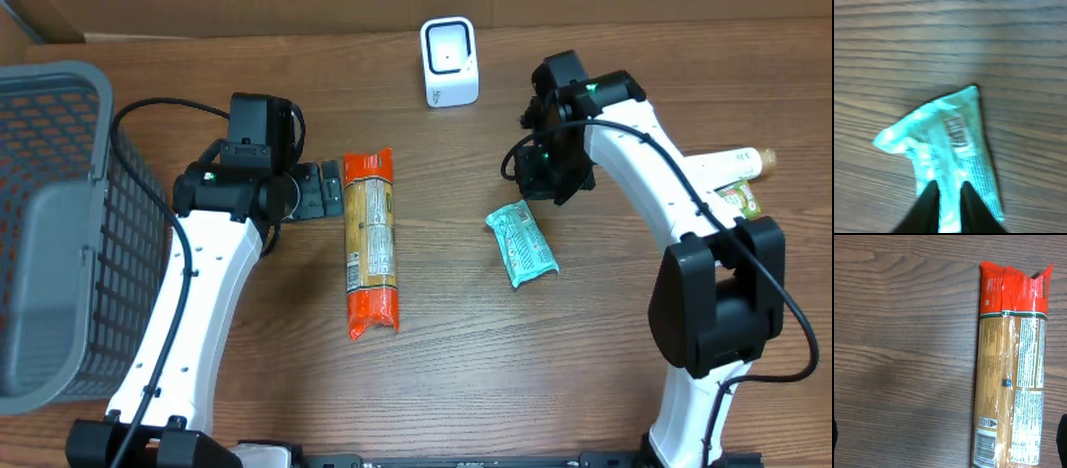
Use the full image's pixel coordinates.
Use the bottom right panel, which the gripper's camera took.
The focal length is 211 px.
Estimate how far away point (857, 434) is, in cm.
27.2
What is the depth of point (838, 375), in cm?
27.2
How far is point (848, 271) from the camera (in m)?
0.273
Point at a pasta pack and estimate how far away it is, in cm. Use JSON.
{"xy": [1010, 364], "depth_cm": 22.8}
